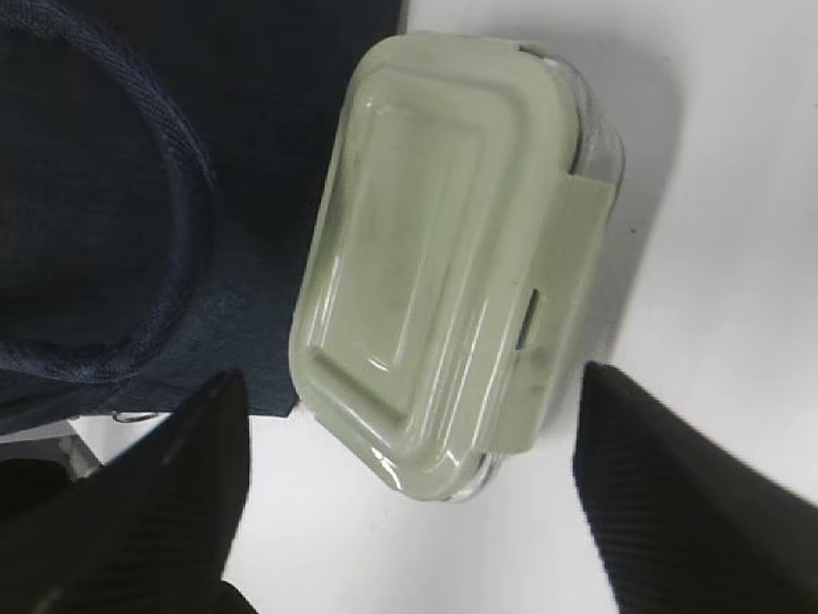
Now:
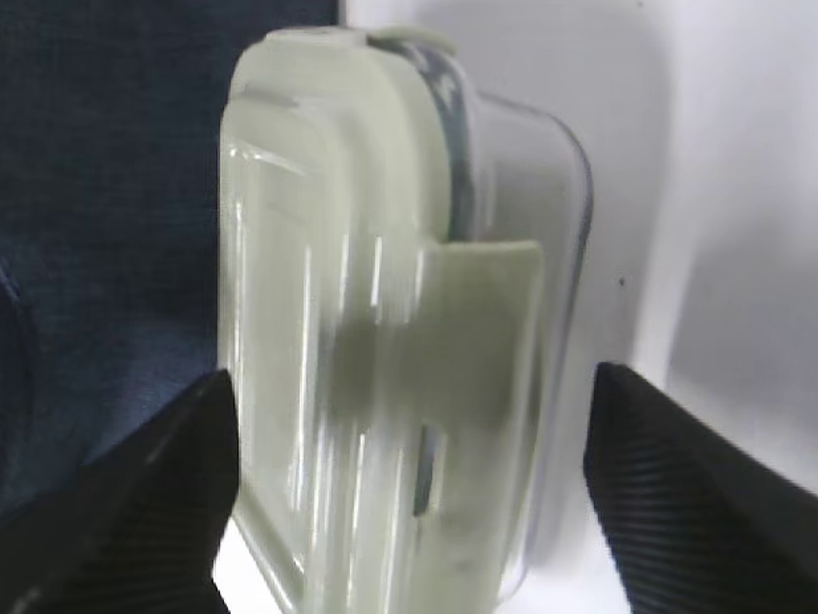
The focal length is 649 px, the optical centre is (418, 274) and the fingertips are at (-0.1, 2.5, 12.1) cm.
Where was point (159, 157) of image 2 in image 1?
[264, 104]
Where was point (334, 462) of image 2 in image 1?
[459, 317]
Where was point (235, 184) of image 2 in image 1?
[366, 131]
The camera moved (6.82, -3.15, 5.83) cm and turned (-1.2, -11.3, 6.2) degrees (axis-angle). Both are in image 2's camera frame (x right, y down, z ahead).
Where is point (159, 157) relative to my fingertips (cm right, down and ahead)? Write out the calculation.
In image 1: (264, 104)
Lens distortion: small
With the camera's turn undone = (264, 104) rotated by (1.2, 11.3, -6.2) degrees = (376, 105)
Disparity in x = 376 - 159 = 217 px
Pixels from centre = 376 - 418 = -42 px
Depth = (focal length * move right - pixels from centre * move ahead) / disparity = (649 * 6.82 - (-42) * 5.83) / 217 = (4426.18 - (-244.86)) / 217 = 4671.04 / 217 = 21.5 cm
Right of the camera = (x - centre x) * depth / focal length = (159 - 418) * 21.5 / 649 = -8.6 cm
Down from the camera = (y - centre y) * depth / focal length = (157 - 274) * 21.5 / 649 = -3.9 cm
Offset = (right, down, depth) - fingertips = (-8.6, -3.9, 21.5) - (-0.1, 2.5, 12.1) = (-8.5, -6.4, 9.4) cm
Between the fingers? no
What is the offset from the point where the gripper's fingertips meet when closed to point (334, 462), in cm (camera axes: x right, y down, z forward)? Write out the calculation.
In image 1: (459, 317)
Lens distortion: small
With the camera's turn undone = (459, 317) rotated by (1.2, 11.3, -6.2) degrees = (594, 293)
Disparity in x = 594 - 334 = 260 px
Pixels from centre = 594 - 418 = 176 px
Depth = (focal length * move right - pixels from centre * move ahead) / disparity = (649 * 6.82 - 176 * 5.83) / 260 = (4426.18 - 1026.08) / 260 = 3400.1 / 260 = 13.1 cm
Right of the camera = (x - centre x) * depth / focal length = (334 - 418) * 13.1 / 649 = -1.7 cm
Down from the camera = (y - centre y) * depth / focal length = (462 - 274) * 13.1 / 649 = 3.8 cm
Offset = (right, down, depth) - fingertips = (-1.7, 3.8, 13.1) - (-0.1, 2.5, 12.1) = (-1.6, 1.3, 1.0) cm
Between the fingers? maybe
